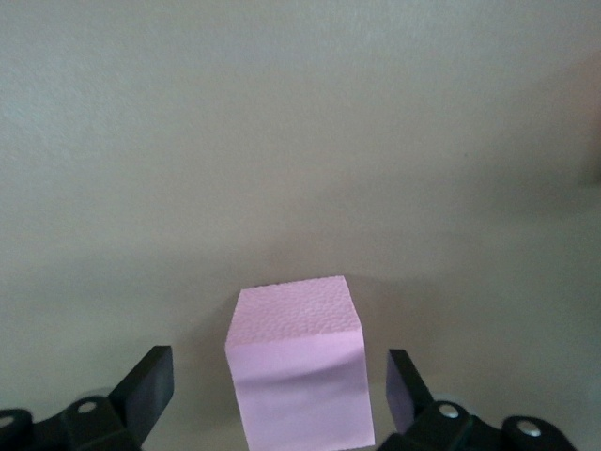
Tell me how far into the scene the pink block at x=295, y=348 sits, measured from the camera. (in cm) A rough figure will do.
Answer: 15 centimetres
